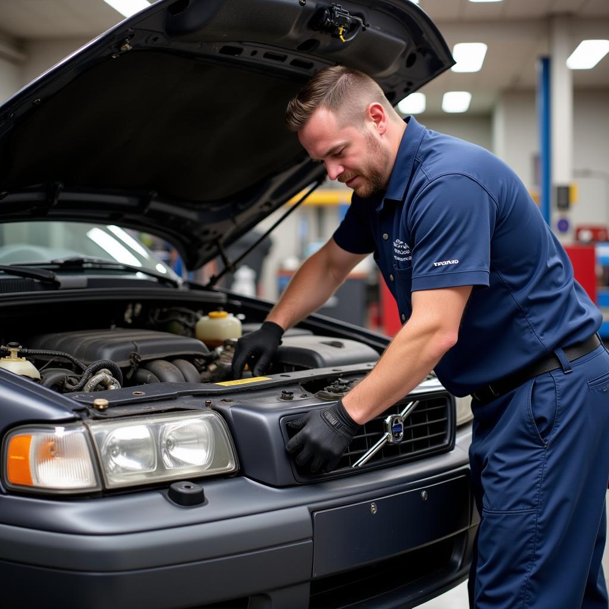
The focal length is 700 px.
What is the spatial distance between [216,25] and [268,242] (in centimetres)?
955

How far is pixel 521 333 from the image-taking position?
5.51 feet

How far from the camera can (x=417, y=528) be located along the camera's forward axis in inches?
65.7

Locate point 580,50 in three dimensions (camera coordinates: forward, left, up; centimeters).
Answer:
(1103, -438, 403)

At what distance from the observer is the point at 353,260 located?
89.3 inches

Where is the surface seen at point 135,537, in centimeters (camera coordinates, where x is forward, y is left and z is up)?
(130, 32, -44)

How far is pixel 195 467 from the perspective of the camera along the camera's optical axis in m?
1.50

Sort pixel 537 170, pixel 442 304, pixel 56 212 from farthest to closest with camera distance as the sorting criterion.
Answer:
1. pixel 537 170
2. pixel 56 212
3. pixel 442 304

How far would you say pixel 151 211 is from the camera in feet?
8.89

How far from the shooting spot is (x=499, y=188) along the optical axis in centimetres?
165

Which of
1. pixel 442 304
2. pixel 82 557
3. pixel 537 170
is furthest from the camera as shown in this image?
pixel 537 170

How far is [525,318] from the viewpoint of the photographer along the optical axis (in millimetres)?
1679

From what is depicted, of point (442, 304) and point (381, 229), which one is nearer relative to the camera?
point (442, 304)

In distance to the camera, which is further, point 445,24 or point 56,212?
point 445,24

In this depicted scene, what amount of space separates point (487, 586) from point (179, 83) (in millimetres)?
1604

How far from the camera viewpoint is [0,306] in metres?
2.12

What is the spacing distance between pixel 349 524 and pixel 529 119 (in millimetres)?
14614

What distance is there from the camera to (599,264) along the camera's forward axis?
922 cm

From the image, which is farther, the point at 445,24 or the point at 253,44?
the point at 445,24

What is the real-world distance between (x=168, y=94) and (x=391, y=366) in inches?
44.5

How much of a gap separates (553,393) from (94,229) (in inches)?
77.8

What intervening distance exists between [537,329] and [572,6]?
362 inches

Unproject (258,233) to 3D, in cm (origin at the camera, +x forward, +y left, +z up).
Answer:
(1150, 76, 117)
